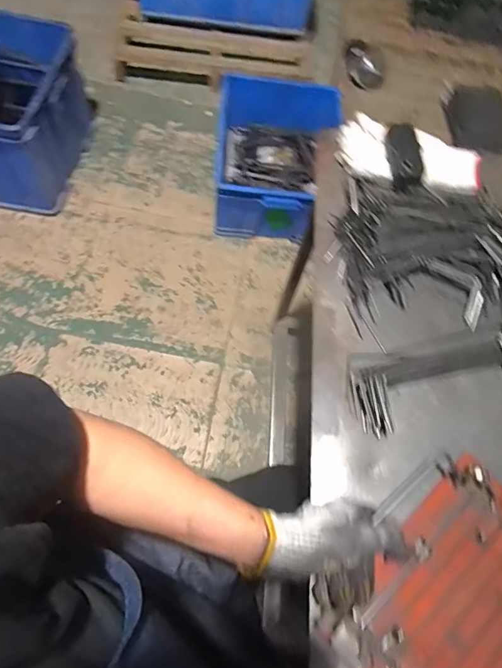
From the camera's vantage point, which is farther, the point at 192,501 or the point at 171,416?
the point at 171,416

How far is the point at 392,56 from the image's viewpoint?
1746 millimetres

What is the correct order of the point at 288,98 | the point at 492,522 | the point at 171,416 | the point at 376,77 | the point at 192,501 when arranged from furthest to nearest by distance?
1. the point at 376,77
2. the point at 288,98
3. the point at 171,416
4. the point at 492,522
5. the point at 192,501

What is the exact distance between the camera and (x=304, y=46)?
70.69 inches

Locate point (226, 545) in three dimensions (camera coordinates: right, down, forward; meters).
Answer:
(-0.021, 0.179, 0.360)

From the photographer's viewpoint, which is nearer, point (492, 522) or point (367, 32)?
point (492, 522)

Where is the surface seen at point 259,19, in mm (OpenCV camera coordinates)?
(34, -1287, 1746)

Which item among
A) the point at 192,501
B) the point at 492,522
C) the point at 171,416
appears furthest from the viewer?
the point at 171,416

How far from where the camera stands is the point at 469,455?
478 mm

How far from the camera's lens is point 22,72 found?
1390mm

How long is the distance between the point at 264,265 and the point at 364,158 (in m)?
0.82

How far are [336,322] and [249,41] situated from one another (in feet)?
5.66

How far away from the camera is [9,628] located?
0.18 metres

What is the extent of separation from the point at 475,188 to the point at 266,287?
82.1cm

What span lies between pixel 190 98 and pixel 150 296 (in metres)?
0.96

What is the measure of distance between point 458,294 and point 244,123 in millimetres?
1282

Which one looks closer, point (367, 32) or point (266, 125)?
point (266, 125)

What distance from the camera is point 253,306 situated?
1360 millimetres

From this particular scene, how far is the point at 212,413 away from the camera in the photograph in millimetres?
1205

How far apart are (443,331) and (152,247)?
108.0 cm

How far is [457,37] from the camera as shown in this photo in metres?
1.83

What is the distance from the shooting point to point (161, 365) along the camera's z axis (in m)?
1.24

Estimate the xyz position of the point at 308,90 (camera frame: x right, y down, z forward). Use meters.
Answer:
(0.200, -0.845, 1.478)
